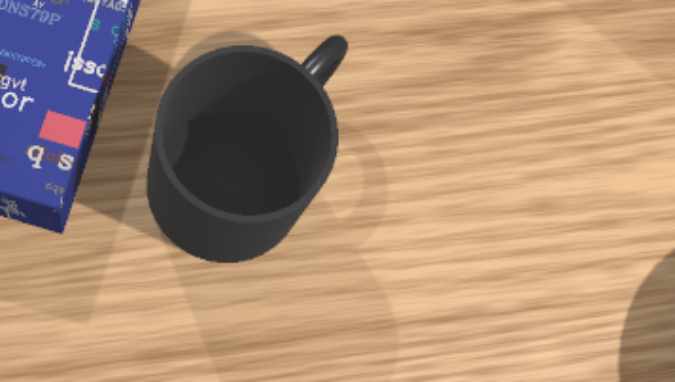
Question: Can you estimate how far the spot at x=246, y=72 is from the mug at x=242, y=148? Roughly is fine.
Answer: 6 cm

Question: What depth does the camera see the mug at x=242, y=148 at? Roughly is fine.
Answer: 59 cm

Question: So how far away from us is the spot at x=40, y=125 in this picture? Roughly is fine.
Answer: 52 cm

